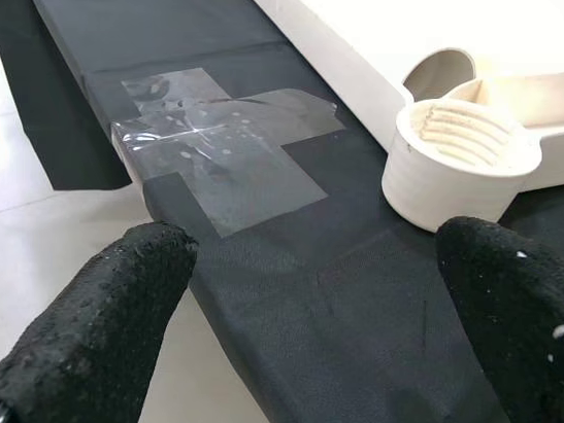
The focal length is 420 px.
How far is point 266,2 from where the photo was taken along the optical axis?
0.370m

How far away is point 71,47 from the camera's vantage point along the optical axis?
334 millimetres

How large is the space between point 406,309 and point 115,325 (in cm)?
15.0

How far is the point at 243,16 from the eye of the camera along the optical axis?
406 mm

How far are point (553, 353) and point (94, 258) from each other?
7.8 cm

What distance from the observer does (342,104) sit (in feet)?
1.016

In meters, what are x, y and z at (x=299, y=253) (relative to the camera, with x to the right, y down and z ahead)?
(0.008, 0.021, 0.205)

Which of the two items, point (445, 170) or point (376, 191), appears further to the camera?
point (376, 191)

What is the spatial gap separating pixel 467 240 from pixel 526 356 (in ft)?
0.088

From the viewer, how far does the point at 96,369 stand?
0.061 m

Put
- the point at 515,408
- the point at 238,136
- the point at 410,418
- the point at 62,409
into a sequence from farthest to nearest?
the point at 238,136 → the point at 410,418 → the point at 515,408 → the point at 62,409

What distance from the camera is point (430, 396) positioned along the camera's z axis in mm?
161

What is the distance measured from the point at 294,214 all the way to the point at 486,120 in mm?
110

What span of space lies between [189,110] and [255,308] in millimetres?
164

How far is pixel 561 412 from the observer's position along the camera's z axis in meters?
0.064

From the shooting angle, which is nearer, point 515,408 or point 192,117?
point 515,408

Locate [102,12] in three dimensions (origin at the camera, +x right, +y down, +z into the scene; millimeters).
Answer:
(-170, -188, 388)

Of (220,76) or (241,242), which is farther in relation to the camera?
(220,76)

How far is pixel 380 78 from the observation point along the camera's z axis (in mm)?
245

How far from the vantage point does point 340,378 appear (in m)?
0.161

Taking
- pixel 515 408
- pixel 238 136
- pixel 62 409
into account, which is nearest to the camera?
pixel 62 409

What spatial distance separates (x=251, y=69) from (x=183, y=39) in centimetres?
7.6

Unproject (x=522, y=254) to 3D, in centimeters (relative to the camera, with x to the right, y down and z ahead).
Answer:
(4.3, 0.8, 7.5)
